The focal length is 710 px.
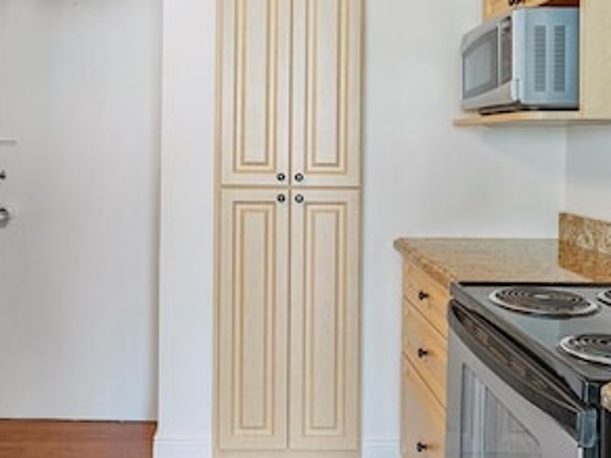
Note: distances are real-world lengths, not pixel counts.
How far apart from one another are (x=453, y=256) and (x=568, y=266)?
1.14 ft

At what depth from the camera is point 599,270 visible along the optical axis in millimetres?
2233

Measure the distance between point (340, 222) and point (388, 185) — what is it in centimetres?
24

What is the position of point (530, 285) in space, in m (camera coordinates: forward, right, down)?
(1.89, 0.57, 0.14)

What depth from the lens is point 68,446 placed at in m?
2.98

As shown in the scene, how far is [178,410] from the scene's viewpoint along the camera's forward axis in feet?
9.18

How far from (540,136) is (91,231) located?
1.95m

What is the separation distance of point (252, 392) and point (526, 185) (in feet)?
4.38

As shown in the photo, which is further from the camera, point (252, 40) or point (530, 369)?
point (252, 40)

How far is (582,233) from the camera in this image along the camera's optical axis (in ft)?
8.64

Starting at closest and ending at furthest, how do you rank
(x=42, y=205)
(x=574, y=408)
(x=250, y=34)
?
(x=574, y=408) < (x=250, y=34) < (x=42, y=205)

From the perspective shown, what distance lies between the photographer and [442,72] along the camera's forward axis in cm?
277

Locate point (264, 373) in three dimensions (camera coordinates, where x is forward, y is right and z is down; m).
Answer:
(2.79, -0.16, 0.55)

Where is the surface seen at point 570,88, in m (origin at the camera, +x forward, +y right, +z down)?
(2.03, 0.74, -0.40)

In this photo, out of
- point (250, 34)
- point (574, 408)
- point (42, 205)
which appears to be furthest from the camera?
point (42, 205)

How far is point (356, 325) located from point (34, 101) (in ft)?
5.66

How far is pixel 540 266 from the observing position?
7.42ft

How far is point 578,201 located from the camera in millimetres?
2719

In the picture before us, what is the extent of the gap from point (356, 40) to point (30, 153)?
1.55 meters

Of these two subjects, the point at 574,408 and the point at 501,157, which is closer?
the point at 574,408

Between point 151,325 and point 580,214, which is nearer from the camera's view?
point 580,214

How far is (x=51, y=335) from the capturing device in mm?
3209

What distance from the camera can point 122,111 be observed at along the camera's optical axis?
10.3ft
